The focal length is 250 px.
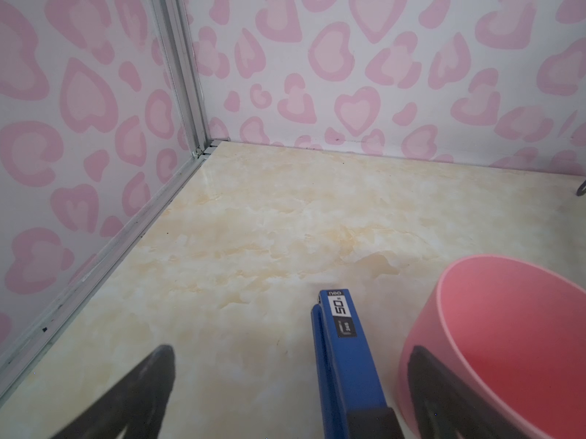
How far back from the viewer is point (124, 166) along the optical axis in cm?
34.0

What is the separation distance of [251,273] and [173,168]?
11.66 inches

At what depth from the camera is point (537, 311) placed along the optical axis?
0.140 m

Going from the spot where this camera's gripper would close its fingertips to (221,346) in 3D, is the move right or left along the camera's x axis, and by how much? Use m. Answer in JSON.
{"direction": "left", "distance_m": 0.055}

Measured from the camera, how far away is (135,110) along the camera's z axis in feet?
1.136

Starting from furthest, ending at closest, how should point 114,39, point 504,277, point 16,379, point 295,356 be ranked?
point 114,39 > point 16,379 > point 295,356 > point 504,277

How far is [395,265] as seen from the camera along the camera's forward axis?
25.6 centimetres

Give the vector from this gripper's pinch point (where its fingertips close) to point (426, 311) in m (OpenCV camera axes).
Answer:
(0.070, -0.008, 0.030)

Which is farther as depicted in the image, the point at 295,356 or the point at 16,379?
the point at 16,379

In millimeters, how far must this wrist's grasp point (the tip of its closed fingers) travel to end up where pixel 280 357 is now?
108

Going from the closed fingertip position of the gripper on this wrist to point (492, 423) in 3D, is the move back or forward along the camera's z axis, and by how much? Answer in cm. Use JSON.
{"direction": "back", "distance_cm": 3.4}

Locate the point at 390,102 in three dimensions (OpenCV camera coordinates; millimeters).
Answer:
(156, -177, 399)

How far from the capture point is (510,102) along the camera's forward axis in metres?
0.371

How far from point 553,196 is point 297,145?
0.384 metres

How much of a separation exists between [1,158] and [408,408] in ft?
1.226

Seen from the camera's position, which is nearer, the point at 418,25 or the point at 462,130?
the point at 418,25

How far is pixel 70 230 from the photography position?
0.279 meters

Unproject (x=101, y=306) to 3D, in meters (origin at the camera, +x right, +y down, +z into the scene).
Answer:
(-0.174, 0.074, 0.219)

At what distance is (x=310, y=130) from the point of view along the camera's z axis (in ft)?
1.474

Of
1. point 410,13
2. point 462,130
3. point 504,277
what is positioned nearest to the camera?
point 504,277

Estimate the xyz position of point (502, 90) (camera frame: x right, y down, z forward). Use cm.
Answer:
(30.5, -17.5, 36.4)

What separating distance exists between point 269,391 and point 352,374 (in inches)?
2.66

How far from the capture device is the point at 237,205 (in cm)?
32.2

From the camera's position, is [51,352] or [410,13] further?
[410,13]

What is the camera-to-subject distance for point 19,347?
236 mm

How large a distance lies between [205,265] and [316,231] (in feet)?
0.420

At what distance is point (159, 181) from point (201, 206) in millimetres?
150
